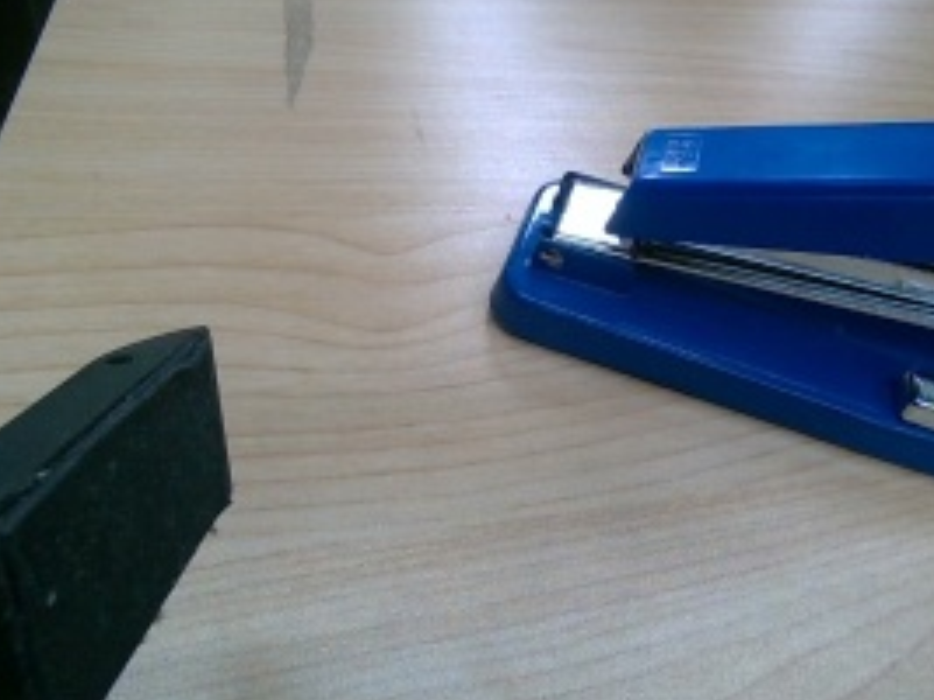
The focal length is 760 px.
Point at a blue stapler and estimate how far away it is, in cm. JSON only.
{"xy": [802, 274], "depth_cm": 15.9}
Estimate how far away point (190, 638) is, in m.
0.112
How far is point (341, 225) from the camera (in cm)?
18.1
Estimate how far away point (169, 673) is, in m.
0.109
